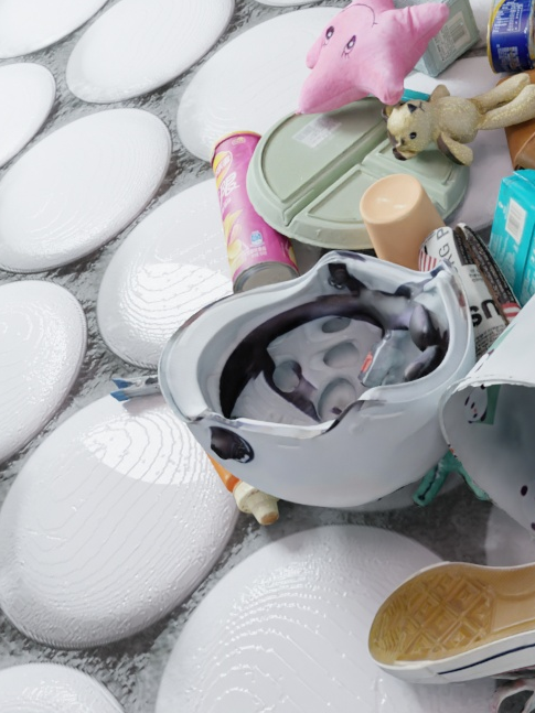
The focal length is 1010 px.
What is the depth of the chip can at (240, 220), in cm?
106.2
